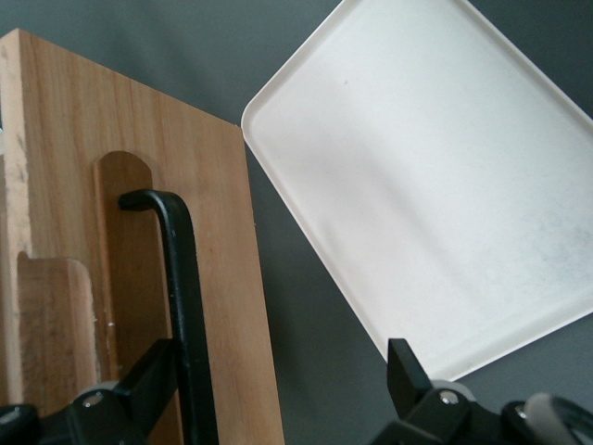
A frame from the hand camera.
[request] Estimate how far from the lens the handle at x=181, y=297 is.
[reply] Close to 140 mm.
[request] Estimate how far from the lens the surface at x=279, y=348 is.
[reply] Close to 441 mm.
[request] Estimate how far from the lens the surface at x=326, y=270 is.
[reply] Close to 411 mm.
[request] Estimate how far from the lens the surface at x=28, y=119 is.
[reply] Close to 143 mm.
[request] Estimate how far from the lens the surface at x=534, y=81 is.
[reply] Close to 313 mm.
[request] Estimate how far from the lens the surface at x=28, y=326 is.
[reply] Close to 130 mm.
